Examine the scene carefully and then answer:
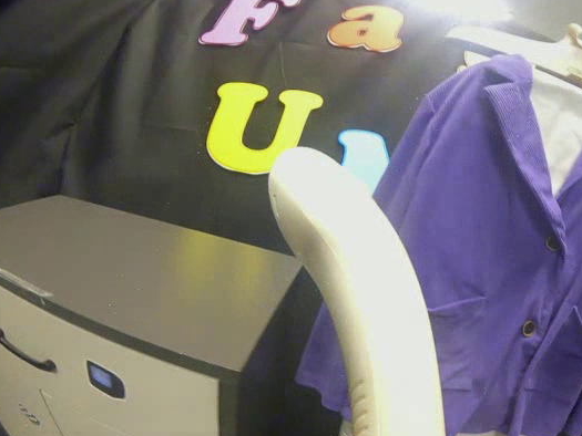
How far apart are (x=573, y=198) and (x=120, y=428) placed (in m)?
0.632

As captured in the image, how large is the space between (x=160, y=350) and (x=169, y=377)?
0.107 ft

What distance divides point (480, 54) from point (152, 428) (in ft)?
2.282

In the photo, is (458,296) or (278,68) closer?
(458,296)

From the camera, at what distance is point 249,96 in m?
1.007

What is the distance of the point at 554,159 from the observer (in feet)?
1.224

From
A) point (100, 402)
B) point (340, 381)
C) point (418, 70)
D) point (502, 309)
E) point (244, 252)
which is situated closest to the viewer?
point (100, 402)

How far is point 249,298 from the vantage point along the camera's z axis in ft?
1.345

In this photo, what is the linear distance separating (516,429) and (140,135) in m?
1.201

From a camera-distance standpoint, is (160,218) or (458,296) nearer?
(458,296)

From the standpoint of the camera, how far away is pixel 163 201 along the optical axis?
102.8 cm

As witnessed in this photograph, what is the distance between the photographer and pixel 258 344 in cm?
33.9

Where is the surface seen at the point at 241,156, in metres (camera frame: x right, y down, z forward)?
(-0.147, -0.200, 1.014)

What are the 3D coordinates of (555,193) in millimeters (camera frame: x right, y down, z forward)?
(319, -54, 366)

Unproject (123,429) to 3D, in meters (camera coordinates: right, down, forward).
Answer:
(-0.216, 0.247, 0.318)

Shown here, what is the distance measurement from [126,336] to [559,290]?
0.484 meters

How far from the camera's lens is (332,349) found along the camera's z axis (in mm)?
439

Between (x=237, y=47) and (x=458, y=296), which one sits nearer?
(x=458, y=296)

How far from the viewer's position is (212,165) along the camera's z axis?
1.015 metres

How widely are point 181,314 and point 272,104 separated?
822 mm

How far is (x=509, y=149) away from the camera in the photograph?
0.365m

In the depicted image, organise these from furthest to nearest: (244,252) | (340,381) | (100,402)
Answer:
(244,252) > (340,381) > (100,402)

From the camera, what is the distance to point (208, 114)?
1.013 meters
